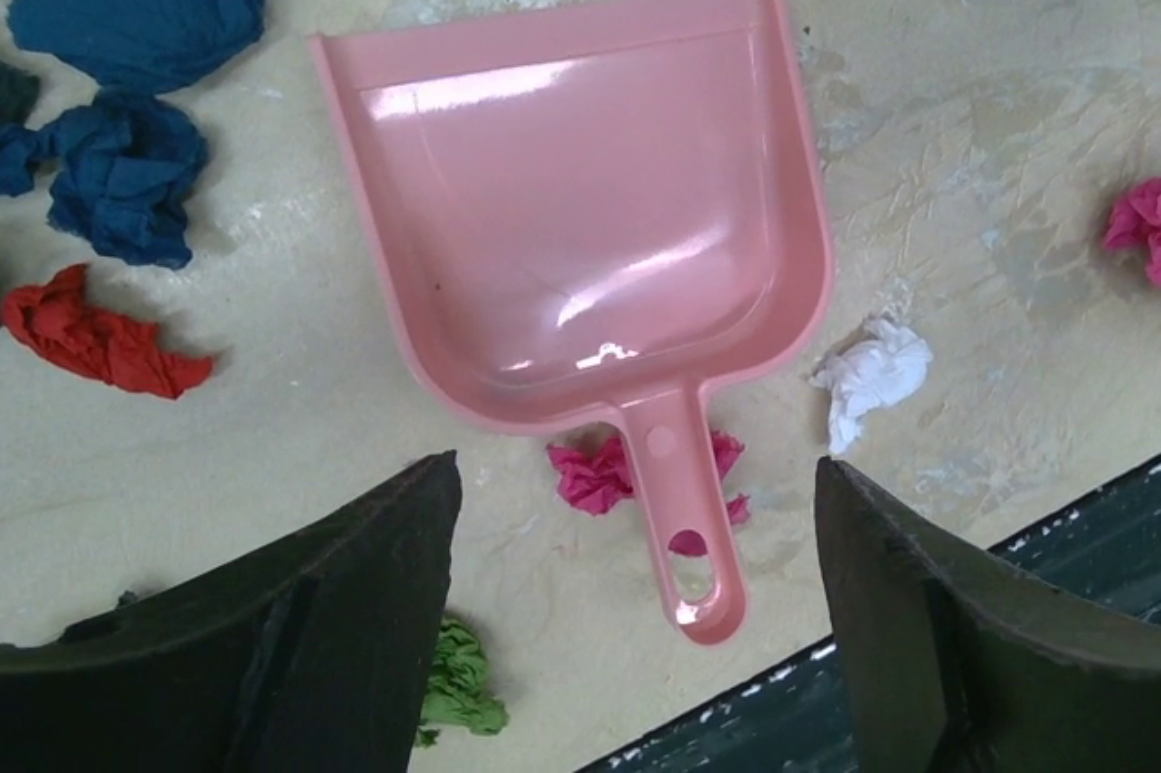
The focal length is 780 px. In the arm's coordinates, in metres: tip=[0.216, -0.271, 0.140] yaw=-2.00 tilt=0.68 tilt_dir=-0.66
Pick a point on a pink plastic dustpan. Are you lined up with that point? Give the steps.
Pink plastic dustpan: pixel (585, 219)
Going straight down, the gripper lands at: (584, 348)
Offset right in the picture ≈ 0.001 m
Offset up in the picture ≈ 0.044 m
Picture right, in the arm's axes = (cos(yaw), sin(yaw)) = (cos(-2.00), sin(-2.00)) = (-0.416, -0.909)
Picture up, in the arm's axes = (-sin(yaw), cos(yaw)) = (0.909, -0.416)
Move = offset right × picture right + offset up × picture up = 0.001 × (-0.416, -0.909) + 0.044 × (0.909, -0.416) = (0.040, -0.019) m
New position = tip + move = (0.216, -0.271) + (0.040, -0.019) = (0.256, -0.290) m
Length of the move = √(0.040² + (-0.019)²) = 0.044 m
Lined up (within 0.02 m)? 0.044 ≥ 0.02, so no
